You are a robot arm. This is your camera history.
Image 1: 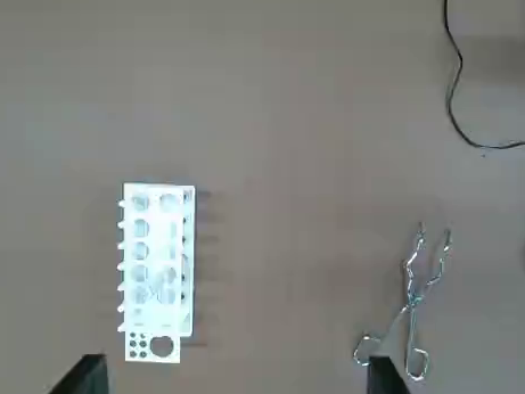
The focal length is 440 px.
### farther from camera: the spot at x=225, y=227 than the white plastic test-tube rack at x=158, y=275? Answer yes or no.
Yes.

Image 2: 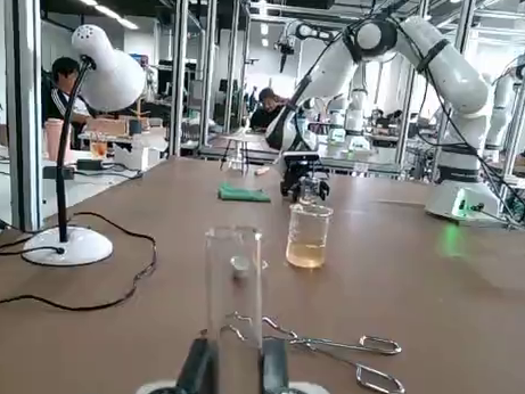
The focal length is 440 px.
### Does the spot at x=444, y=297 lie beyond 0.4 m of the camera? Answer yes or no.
Yes.

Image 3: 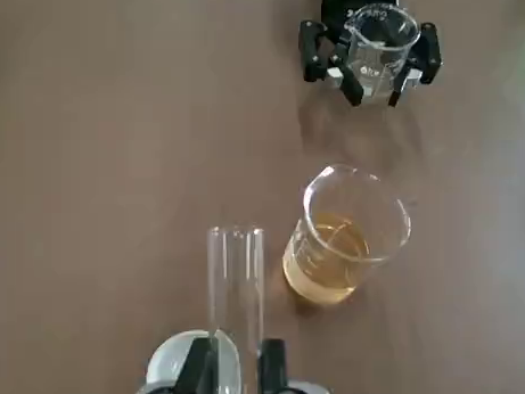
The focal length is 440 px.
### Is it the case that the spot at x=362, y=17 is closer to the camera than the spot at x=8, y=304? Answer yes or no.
No.

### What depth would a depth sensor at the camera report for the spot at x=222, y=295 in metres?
0.134 m.

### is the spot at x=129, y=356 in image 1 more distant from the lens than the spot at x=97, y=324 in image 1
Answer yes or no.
No.

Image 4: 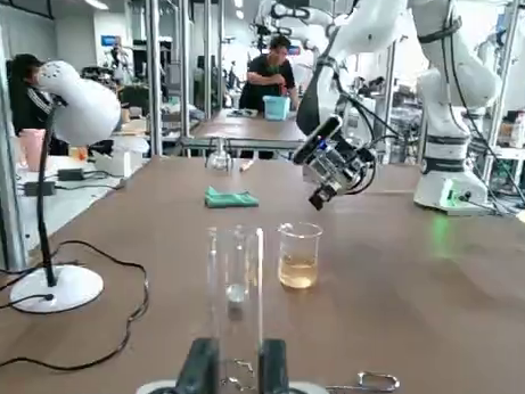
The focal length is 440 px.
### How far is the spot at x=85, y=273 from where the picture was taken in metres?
0.747 m.

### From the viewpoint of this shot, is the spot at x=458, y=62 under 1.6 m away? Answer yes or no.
Yes.

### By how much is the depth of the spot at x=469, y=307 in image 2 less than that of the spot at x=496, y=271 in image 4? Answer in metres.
0.189 m.

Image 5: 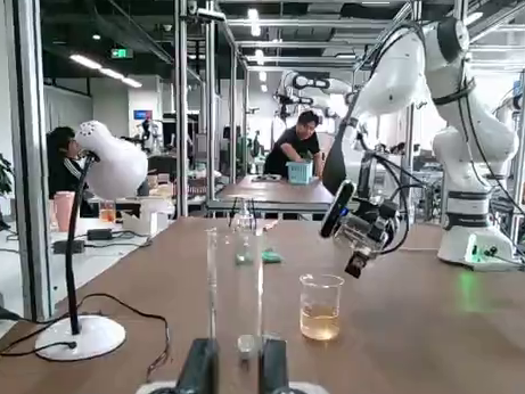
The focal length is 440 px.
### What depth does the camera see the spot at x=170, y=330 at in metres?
0.772 m.

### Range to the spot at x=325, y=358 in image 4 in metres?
0.567 m.

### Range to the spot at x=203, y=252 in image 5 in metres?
1.350 m.

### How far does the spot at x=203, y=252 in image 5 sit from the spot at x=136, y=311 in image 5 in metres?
0.501 m.

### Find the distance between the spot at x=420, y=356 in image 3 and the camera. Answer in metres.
0.363 m.

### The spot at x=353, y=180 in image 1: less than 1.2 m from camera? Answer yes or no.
Yes.

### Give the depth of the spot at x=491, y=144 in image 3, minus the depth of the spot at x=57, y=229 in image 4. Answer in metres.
-0.510 m.

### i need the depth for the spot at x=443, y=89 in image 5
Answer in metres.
1.113 m.

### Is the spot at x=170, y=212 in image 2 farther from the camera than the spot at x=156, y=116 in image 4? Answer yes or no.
No.

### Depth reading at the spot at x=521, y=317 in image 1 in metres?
0.639 m.

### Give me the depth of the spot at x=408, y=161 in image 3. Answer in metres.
0.479 m.

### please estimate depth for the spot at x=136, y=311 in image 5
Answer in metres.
0.857 m.

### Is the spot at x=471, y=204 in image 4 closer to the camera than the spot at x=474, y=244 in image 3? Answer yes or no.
No.

